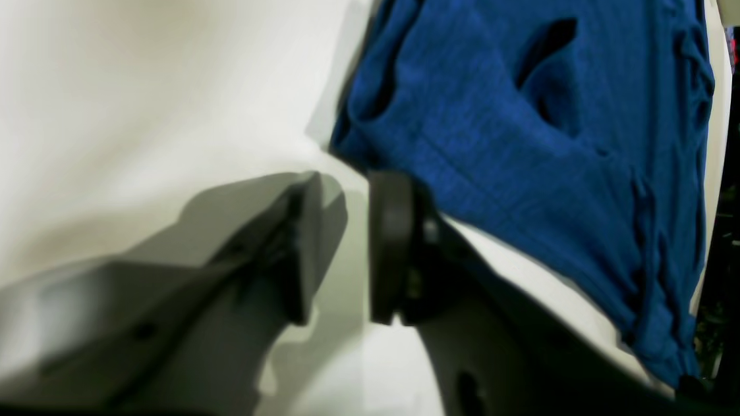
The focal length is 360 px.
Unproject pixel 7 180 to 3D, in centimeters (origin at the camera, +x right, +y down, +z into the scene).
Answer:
(-8.0, -0.6, 7.6)

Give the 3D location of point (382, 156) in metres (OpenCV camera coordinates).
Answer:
(0.005, -0.020, 0.141)

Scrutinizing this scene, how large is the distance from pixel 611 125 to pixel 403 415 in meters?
0.260

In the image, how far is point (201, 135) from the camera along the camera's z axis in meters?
0.101

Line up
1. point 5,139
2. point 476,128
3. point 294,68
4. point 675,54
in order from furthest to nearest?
point 675,54 → point 476,128 → point 294,68 → point 5,139

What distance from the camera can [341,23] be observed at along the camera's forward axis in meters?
0.126

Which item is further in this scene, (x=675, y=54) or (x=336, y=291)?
(x=675, y=54)

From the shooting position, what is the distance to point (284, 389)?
5.04 inches

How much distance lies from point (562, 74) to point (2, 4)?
245 mm

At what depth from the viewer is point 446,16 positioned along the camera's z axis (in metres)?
0.149

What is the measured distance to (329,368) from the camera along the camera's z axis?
0.140 meters

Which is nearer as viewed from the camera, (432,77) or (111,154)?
(111,154)

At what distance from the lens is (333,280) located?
135mm

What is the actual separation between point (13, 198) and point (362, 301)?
11.1 centimetres

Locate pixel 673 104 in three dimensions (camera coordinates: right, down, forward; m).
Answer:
(0.293, -0.100, 0.355)

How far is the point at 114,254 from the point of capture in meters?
0.090

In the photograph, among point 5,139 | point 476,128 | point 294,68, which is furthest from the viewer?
point 476,128

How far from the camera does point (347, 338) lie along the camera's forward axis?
0.472 feet

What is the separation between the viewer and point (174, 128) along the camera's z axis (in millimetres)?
97

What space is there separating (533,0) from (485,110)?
0.088m

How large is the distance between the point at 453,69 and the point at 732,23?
75.9 centimetres

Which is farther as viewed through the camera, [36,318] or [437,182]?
[437,182]

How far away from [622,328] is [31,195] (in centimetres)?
39.3
